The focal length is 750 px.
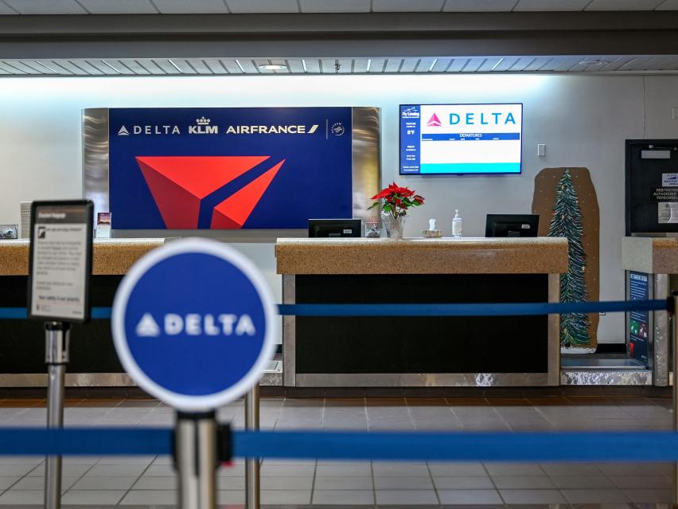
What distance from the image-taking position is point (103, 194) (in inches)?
309

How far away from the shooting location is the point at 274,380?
5.47m

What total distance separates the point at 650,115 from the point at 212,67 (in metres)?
4.54

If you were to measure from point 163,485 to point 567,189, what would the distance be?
5710mm

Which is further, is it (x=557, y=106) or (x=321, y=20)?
(x=557, y=106)

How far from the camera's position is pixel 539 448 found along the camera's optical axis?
131 centimetres

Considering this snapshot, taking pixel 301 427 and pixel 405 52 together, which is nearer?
pixel 301 427

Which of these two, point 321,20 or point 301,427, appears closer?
point 301,427

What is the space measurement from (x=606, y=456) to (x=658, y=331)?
15.2 feet

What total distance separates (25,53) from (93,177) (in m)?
1.57

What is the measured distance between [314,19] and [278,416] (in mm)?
3418

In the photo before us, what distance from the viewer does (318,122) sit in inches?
306

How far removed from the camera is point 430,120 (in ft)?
25.5

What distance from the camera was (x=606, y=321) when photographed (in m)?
8.06

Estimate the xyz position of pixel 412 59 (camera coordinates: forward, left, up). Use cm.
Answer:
(677, -66, 175)

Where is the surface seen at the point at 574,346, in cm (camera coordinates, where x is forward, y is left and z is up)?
(794, -247, -96)

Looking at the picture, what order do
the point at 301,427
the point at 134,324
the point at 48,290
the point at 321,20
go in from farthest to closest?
the point at 321,20, the point at 301,427, the point at 48,290, the point at 134,324

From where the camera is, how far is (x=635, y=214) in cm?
794

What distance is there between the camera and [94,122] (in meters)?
7.82

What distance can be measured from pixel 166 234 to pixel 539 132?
13.4ft

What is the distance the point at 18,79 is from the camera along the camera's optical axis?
7918mm

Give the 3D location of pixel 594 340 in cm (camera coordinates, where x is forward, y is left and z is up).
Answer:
(800, -269, -91)

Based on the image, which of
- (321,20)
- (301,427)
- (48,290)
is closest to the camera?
(48,290)
